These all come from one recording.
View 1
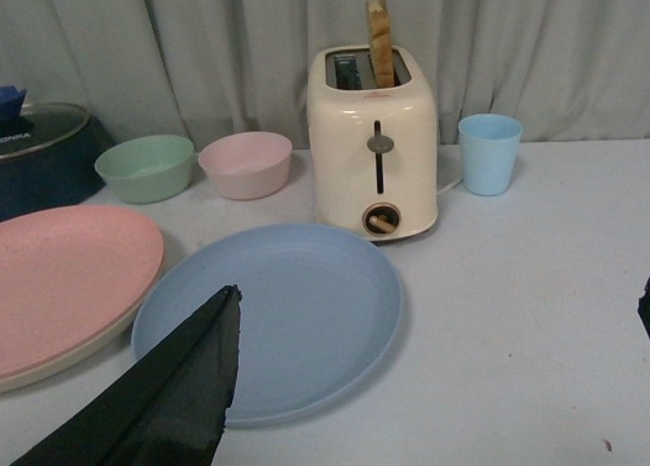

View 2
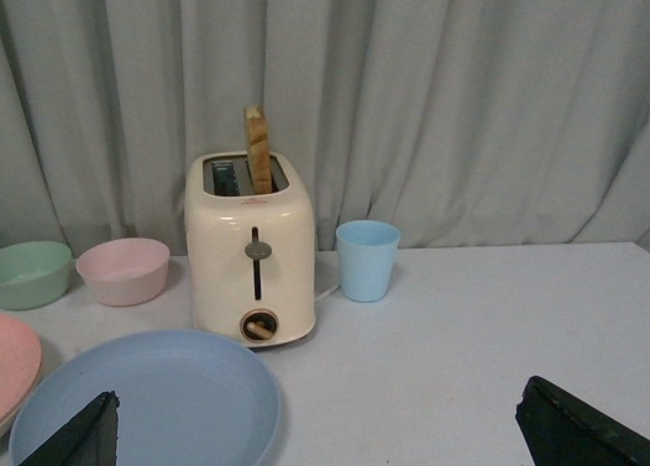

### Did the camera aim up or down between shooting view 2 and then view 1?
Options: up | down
down

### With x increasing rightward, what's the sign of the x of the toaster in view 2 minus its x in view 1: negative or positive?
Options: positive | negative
negative

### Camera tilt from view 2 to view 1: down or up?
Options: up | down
down

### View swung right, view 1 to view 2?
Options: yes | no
yes

